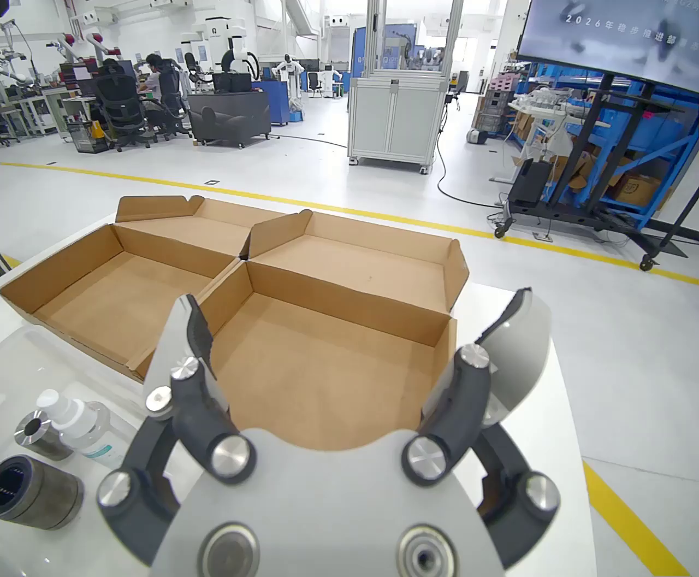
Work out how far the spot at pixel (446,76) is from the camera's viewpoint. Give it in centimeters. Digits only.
223.9
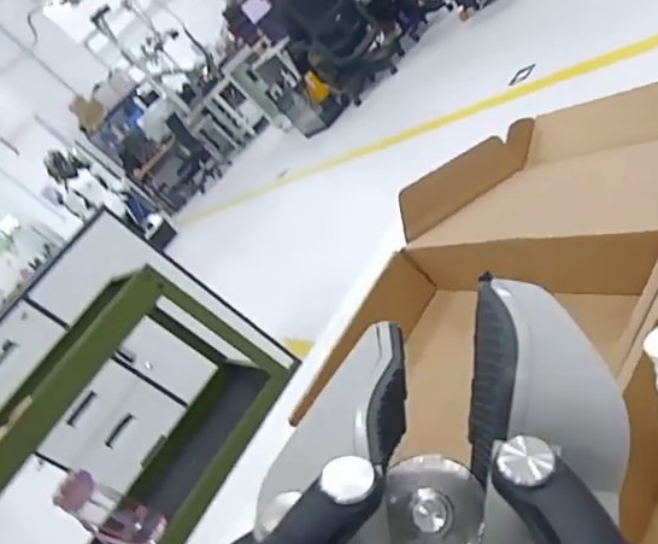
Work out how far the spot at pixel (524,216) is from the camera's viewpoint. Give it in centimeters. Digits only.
48.8
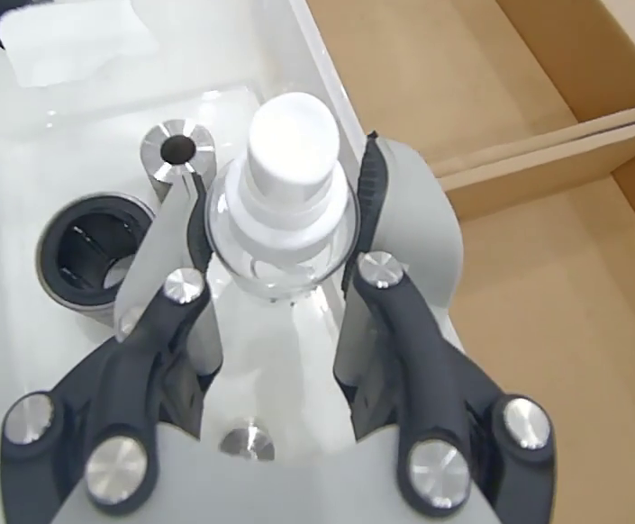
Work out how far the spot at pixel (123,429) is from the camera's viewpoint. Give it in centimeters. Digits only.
6.6
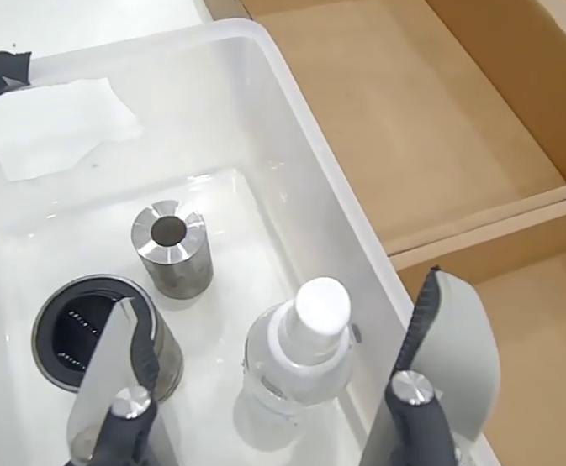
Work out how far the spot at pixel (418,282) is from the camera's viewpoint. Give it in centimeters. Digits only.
20.9
